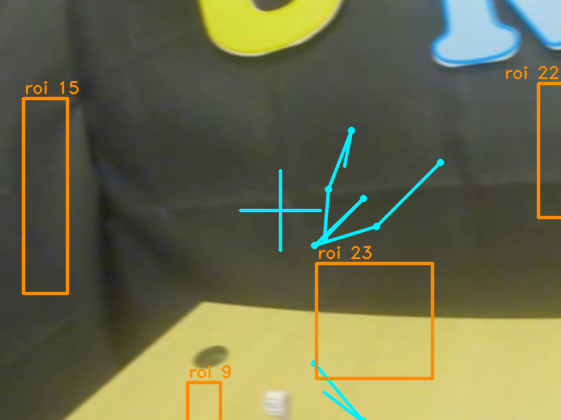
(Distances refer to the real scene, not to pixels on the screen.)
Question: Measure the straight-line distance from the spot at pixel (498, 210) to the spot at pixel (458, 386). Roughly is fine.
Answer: 28 cm

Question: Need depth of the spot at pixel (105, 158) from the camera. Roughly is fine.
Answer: 93 cm

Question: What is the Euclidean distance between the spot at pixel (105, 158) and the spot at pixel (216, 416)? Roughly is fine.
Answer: 72 cm

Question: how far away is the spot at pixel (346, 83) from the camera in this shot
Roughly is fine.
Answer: 59 cm

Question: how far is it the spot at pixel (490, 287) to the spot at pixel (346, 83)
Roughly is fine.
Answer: 41 cm

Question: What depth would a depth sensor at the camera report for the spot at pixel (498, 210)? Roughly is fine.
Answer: 52 cm

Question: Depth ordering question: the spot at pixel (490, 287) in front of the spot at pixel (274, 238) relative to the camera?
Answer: Yes

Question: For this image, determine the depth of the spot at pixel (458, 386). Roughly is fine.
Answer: 38 cm

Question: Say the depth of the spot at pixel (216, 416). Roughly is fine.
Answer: 44 cm

